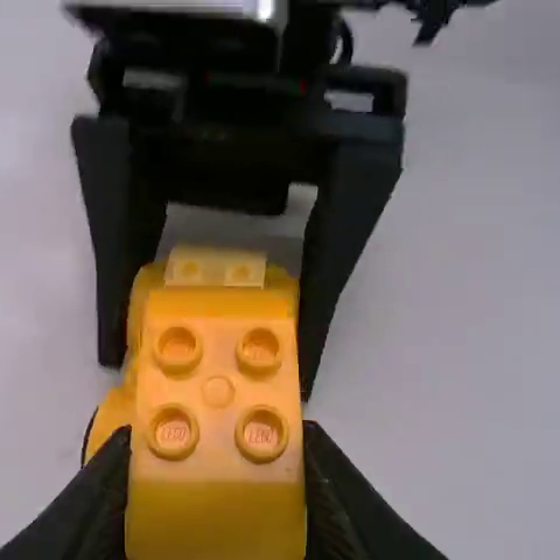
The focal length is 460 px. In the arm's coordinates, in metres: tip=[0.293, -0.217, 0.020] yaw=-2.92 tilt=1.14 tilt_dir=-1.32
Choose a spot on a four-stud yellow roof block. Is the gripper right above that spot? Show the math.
Four-stud yellow roof block: pixel (218, 391)
Spot straight below the gripper: (217, 449)
Gap right in the picture: about 0.001 m
Gap up in the picture: about 0.008 m
Picture right, in the arm's axes = (cos(yaw), sin(yaw)) = (cos(-2.92), sin(-2.92)) = (-0.976, -0.220)
Picture up, in the arm's axes = (-sin(yaw), cos(yaw)) = (0.220, -0.976)
Move = gap right * picture right + gap up * picture up = 0.001 * (-0.976, -0.220) + 0.008 * (0.220, -0.976) = (0.001, -0.008) m
Goal = tip + move = (0.293, -0.217) + (0.001, -0.008) = (0.294, -0.225) m
Distance to move = sqrt(0.001^2 + (-0.008)^2) = 0.008 m
Lined up (within 0.02 m)? 0.008 < 0.02, so yes
